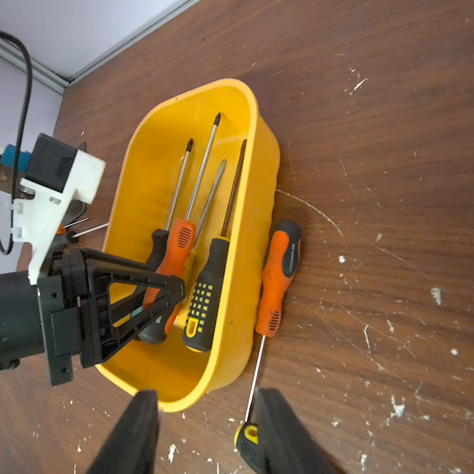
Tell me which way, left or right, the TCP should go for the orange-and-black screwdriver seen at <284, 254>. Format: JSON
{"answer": "right"}
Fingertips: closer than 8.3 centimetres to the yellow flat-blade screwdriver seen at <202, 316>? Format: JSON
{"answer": false}
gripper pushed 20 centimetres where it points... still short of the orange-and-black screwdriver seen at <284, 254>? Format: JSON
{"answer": false}
